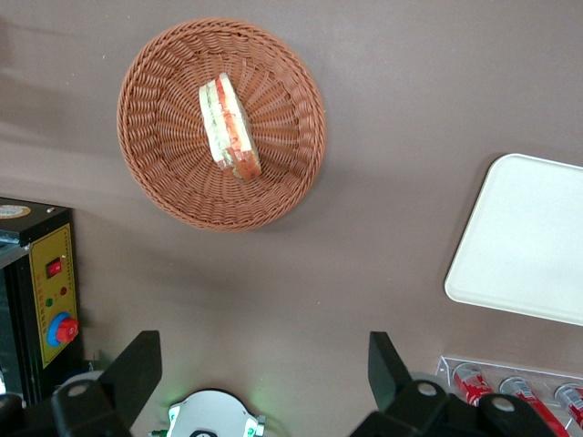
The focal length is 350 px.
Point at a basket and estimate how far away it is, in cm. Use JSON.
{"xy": [150, 172], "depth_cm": 53.3}
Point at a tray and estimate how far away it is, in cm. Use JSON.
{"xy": [525, 246], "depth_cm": 58.7}
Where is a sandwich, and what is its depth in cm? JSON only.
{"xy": [230, 128], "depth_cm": 44.2}
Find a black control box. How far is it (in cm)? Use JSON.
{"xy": [41, 292], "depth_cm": 54.5}
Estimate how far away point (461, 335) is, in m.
0.66
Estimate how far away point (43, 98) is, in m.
0.54
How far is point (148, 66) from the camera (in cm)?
47.5
